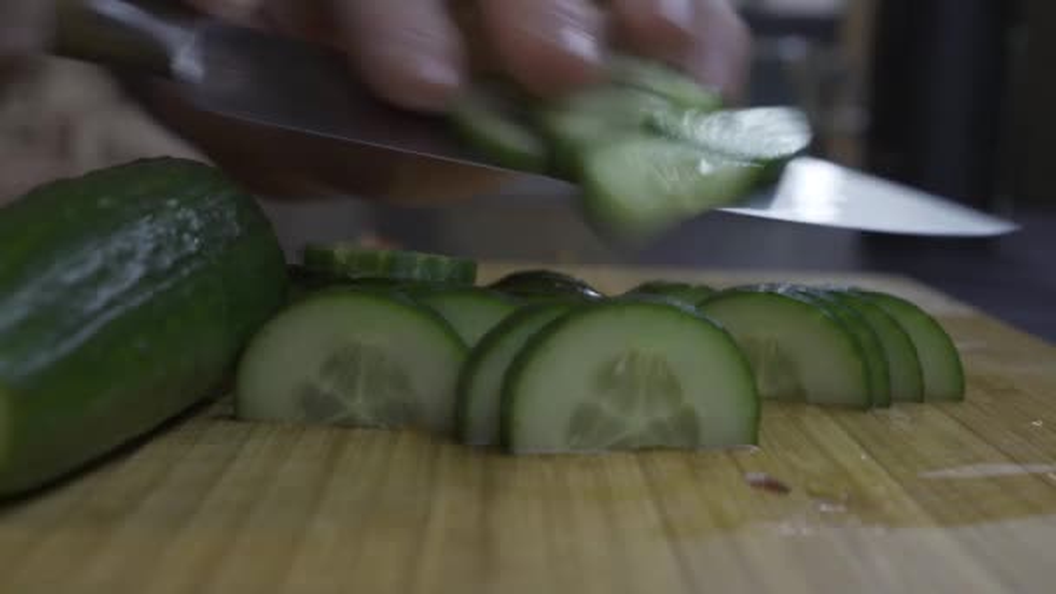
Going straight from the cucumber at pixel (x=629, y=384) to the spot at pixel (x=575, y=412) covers 1.1 cm.
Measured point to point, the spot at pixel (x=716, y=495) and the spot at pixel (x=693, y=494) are 0.4 cm apart.
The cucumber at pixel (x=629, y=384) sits 28.9 cm from the camera.
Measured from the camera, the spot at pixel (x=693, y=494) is 27.0 cm away.
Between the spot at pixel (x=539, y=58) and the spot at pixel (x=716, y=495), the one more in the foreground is the spot at pixel (x=716, y=495).
